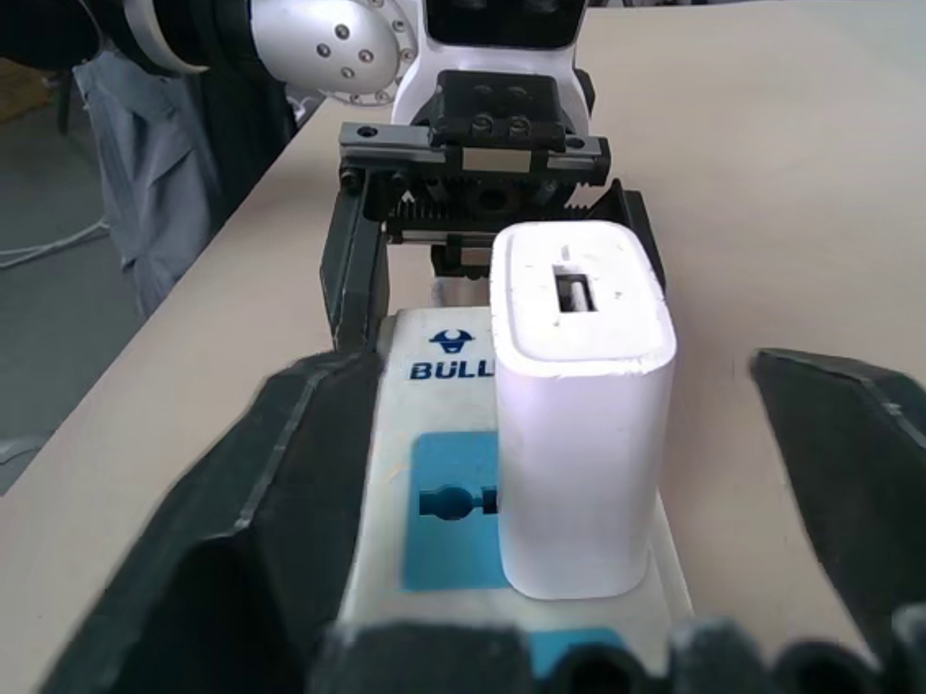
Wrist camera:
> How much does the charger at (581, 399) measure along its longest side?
2.4 inches
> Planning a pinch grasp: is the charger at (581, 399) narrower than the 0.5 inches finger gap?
nope
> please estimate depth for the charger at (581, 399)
3.5 inches
